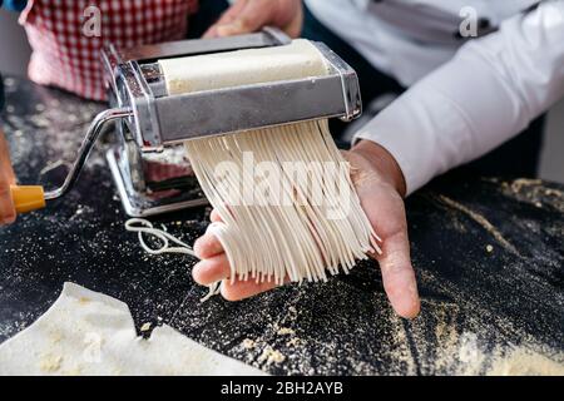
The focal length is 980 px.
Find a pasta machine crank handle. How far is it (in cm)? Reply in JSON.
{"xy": [38, 192], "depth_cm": 84.7}
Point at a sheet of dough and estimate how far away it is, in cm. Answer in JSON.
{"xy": [243, 68], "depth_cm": 80.9}
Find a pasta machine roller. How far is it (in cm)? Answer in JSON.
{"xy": [192, 118], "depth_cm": 78.1}
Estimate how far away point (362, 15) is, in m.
1.082
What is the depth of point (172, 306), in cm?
81.7
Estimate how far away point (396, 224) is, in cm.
83.6
